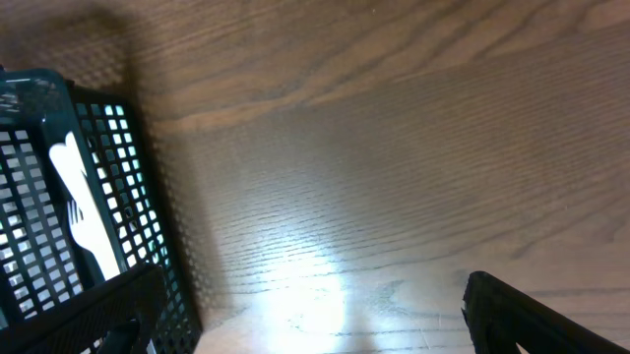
Q: Suppose you drive the end effector forward by 0.3 meters. Would you still come up short of the fork at (91, 237)? Answer yes or no.
A: no
Q: How big is the gap between the gripper tips and the basket at (49, 107)?
A: 0.323 meters
Q: Is the fork at (91, 237) to your left, gripper-wise? Answer yes or no.
A: yes
